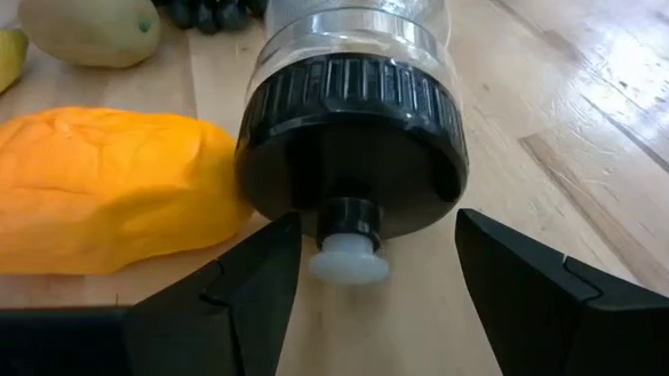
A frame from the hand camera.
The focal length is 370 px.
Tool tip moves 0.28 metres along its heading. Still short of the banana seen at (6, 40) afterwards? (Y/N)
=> N.
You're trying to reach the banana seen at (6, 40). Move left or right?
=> Left.
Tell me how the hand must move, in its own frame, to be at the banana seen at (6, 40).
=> 0.195 metres left, 0.052 metres up and 0.113 metres forward.
